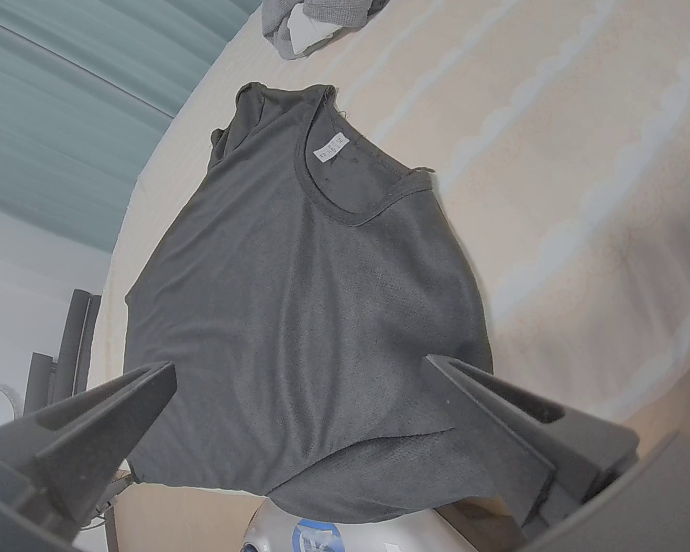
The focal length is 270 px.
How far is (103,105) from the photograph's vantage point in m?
1.00

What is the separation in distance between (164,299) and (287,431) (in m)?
0.33

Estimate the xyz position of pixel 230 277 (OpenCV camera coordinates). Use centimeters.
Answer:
(-12.1, 0.4, 27.4)

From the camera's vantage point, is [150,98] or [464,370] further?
[150,98]

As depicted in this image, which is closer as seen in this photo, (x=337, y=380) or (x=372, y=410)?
(x=372, y=410)

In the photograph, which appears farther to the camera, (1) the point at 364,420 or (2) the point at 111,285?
(2) the point at 111,285

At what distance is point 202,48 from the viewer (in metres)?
1.00

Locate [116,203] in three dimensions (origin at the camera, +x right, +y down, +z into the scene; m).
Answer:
(-1.802, -0.522, 1.626)

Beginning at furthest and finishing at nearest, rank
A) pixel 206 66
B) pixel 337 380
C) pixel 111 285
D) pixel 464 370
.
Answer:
pixel 206 66 > pixel 111 285 > pixel 337 380 > pixel 464 370

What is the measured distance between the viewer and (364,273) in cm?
17.8

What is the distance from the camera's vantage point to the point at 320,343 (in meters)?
0.19

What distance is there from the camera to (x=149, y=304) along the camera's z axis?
431 millimetres

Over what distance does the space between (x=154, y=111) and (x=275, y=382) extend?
1807 mm

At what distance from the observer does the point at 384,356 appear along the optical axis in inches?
6.08

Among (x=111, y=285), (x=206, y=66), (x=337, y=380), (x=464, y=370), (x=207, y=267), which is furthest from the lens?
(x=206, y=66)

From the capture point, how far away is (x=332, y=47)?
0.28 m

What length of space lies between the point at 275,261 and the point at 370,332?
11.3cm

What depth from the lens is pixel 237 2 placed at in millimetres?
872

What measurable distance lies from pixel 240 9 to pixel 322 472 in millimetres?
1723

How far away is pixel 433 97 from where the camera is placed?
0.18 metres

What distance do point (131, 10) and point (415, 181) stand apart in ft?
5.63

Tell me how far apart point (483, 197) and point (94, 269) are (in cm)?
290.6

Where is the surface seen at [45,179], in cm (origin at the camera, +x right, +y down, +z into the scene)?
(-219.1, -62.3, 116.2)
